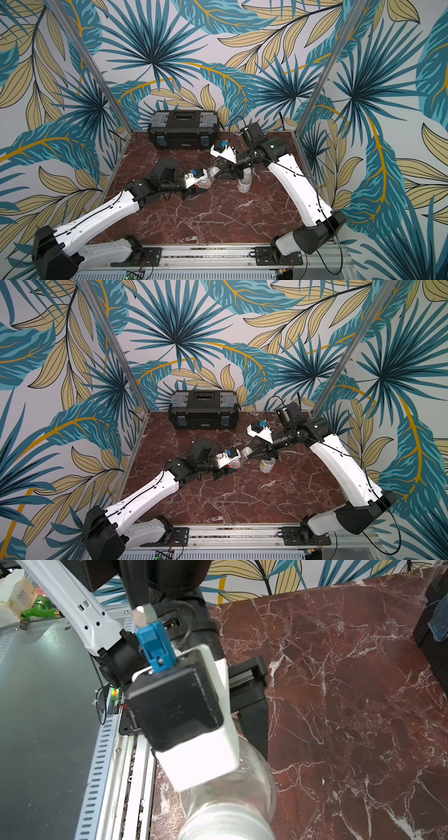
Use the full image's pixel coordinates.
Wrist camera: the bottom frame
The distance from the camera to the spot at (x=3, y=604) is 0.736 m.
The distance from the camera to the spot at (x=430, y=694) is 0.463 m.
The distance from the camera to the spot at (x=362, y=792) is 0.394 m.
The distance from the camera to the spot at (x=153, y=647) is 0.097 m.
